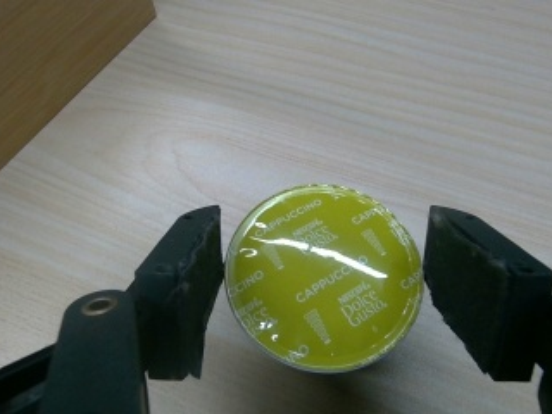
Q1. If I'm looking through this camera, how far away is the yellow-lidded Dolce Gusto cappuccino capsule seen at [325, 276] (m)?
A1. Somewhere near 0.083m.

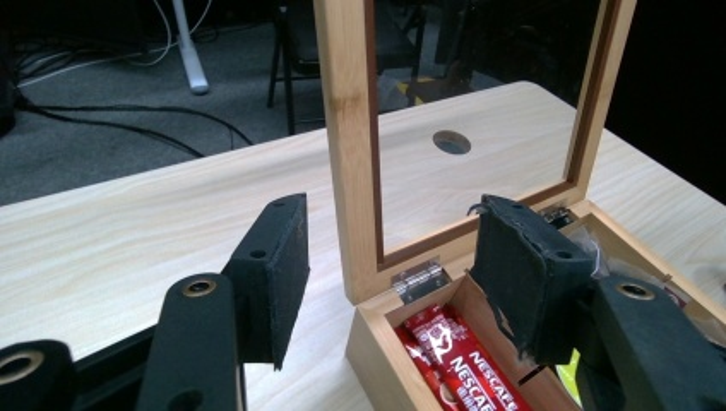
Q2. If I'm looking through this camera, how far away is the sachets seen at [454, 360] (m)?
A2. Somewhere near 0.225m.

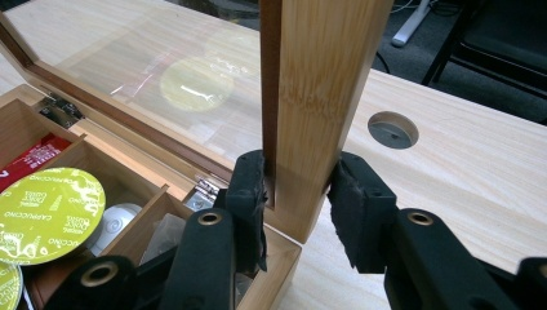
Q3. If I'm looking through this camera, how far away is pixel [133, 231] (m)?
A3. Somewhere near 0.142m.

